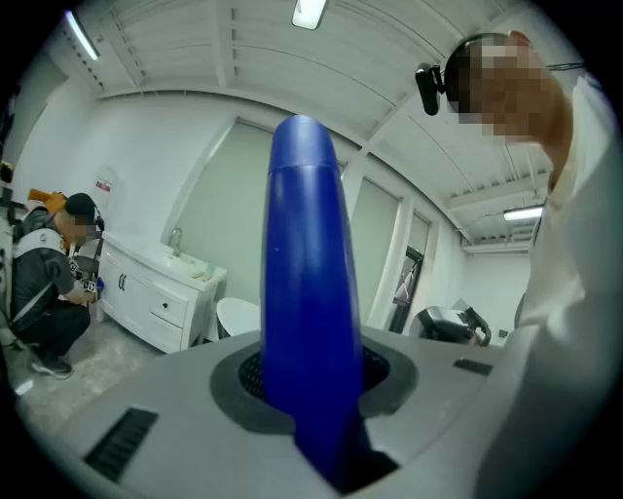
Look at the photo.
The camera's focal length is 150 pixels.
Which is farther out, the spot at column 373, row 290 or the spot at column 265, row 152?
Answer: the spot at column 373, row 290
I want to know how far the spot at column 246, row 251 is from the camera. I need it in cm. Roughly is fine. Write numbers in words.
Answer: one hundred forty-eight centimetres
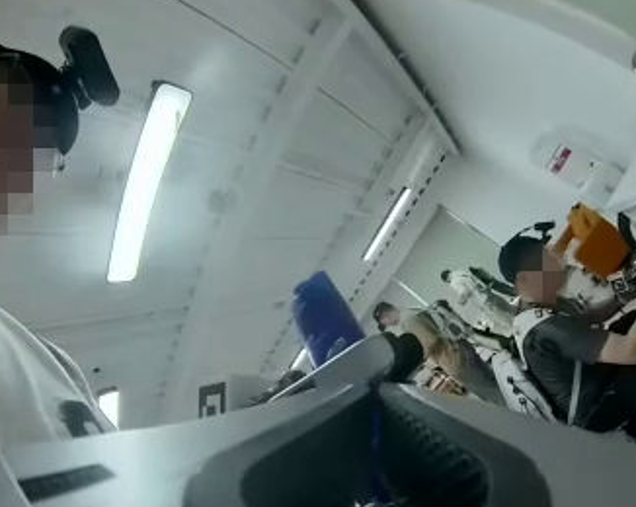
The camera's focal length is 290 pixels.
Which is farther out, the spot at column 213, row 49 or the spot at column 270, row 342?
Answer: the spot at column 270, row 342
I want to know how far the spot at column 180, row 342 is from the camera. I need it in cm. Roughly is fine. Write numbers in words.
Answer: two hundred ninety-nine centimetres
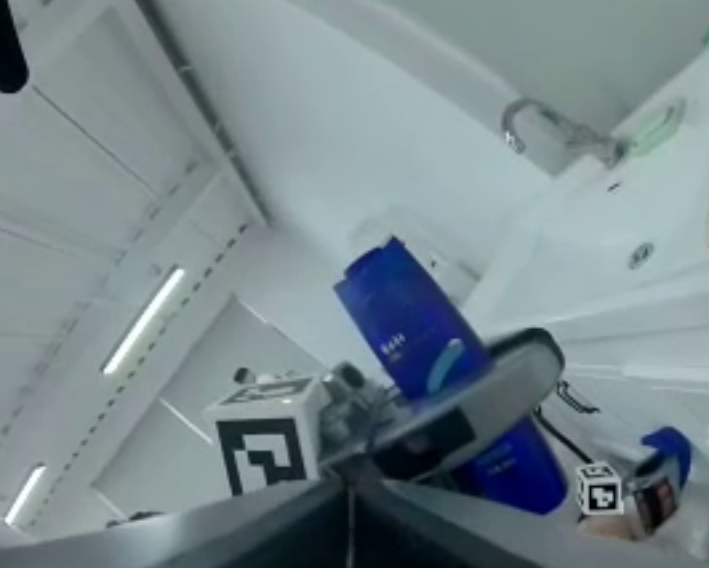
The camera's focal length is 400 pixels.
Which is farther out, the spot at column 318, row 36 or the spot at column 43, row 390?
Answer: the spot at column 43, row 390
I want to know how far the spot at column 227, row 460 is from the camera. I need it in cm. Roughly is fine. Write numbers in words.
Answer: twenty-one centimetres
